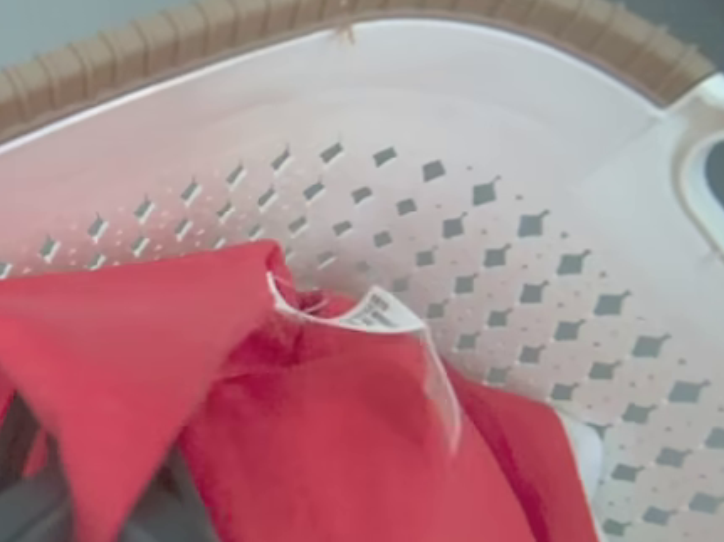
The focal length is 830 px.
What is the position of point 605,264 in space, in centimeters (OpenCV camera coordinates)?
(5.1, -0.2, 20.3)

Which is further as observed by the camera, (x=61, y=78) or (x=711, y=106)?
(x=711, y=106)

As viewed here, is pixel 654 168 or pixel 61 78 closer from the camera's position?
pixel 61 78

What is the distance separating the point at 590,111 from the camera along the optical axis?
0.599ft

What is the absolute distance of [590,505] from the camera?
22.7 cm

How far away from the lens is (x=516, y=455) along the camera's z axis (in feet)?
0.749

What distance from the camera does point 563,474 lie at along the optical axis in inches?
8.88

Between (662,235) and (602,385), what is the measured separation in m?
0.045

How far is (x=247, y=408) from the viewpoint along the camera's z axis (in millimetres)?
171

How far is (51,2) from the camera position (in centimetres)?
30.8

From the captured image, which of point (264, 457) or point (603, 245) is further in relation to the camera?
point (603, 245)

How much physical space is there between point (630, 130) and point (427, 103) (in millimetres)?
38

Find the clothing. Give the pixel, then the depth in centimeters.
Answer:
(365, 514), 16.3 centimeters

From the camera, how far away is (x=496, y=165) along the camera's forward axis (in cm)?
19.8

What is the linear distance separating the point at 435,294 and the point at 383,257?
0.059ft

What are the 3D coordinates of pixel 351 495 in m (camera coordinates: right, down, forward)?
(-0.002, 0.043, 0.164)

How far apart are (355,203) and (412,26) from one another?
54 mm

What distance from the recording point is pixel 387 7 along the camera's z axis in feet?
0.544
